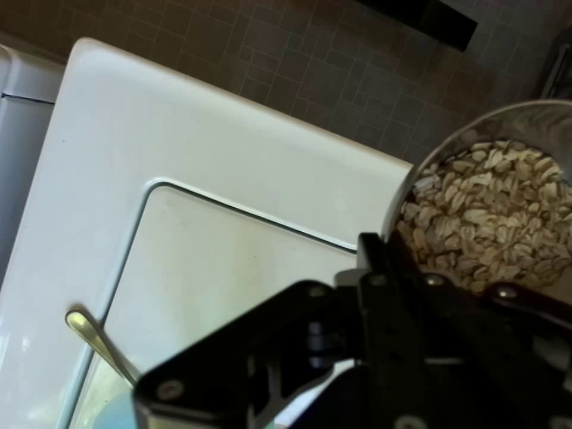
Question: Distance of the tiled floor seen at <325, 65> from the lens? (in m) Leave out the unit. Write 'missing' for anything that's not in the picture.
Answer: 1.195

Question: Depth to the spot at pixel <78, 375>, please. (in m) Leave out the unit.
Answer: 0.372

